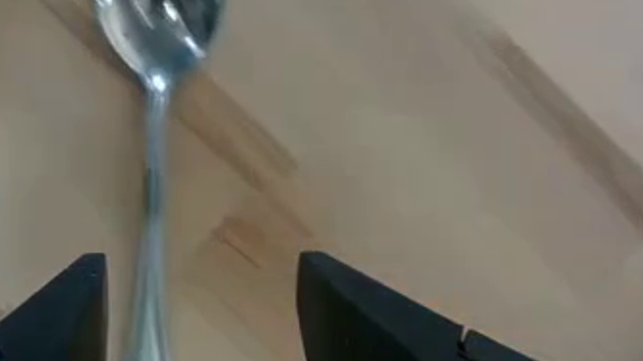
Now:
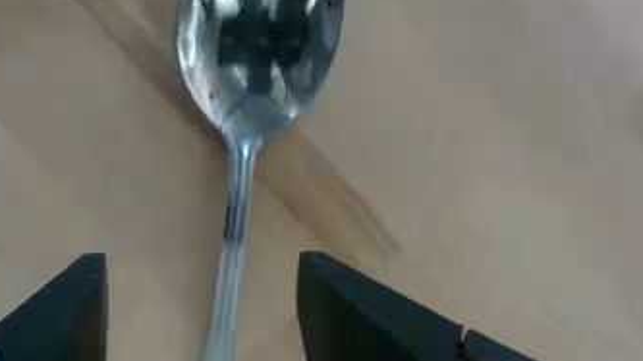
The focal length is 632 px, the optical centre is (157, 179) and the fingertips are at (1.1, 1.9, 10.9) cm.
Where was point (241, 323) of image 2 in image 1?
[170, 240]
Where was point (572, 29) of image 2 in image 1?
out of view
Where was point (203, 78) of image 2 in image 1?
[118, 27]
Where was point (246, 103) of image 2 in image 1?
[150, 40]
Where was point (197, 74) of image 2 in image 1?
[114, 25]
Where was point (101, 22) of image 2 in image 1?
out of view
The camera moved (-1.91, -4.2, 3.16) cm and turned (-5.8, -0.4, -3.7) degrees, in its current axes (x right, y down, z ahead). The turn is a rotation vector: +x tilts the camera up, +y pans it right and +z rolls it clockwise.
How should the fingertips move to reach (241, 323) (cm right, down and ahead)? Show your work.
Same point in image 1: (170, 240)
Lens distortion: small
Without the rotation = (170, 240) rotated by (5.8, 0.4, 3.7) degrees = (172, 177)
Parallax in y = 177 - 323 = -146 px
Pixels from centre = 177 - 179 = -2 px
Depth = (focal length × move down - pixels from centre × move ahead) / parallax = (632 × (-4.2) - (-2) × 3.16) / (-146) = (-2654.4 - (-6.32)) / (-146) = -2648.08 / (-146) = 18.1 cm
Right of the camera = (x - centre x) × depth / focal length = (241 - 157) × 18.1 / 632 = 2.4 cm
Down from the camera = (y - centre y) × depth / focal length = (323 - 179) × 18.1 / 632 = 4.1 cm
From the fingertips = (right, down, depth) - fingertips = (2.4, 4.1, 18.1) - (1.1, 1.9, 10.9) = (1.3, 2.2, 7.2) cm
Is that point where the fingertips would close? no
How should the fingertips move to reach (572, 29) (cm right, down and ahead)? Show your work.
Same point in image 1: out of view, so can't triangulate
Depth ≈ 16.5 cm
Right of the camera ≈ 11.0 cm
Down from the camera ≈ -4.0 cm
From the fingertips = (right, down, depth) - fingertips = (11.0, -4.0, 16.5) - (1.1, 1.9, 10.9) = (9.9, -5.9, 5.6) cm
Is that point where the fingertips would close? no
